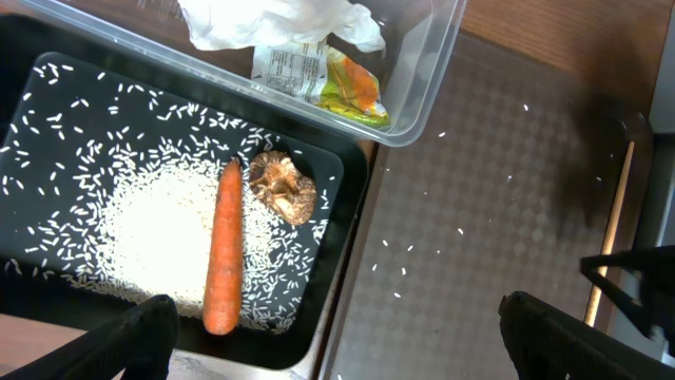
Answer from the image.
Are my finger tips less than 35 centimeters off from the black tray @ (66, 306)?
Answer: yes
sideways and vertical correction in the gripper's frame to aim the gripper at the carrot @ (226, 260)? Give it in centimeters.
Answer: left 8.7 centimeters and down 9.1 centimeters
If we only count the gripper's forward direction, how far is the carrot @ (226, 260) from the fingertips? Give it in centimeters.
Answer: about 14.1 centimeters
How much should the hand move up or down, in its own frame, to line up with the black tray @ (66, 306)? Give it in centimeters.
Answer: down 11.4 centimeters
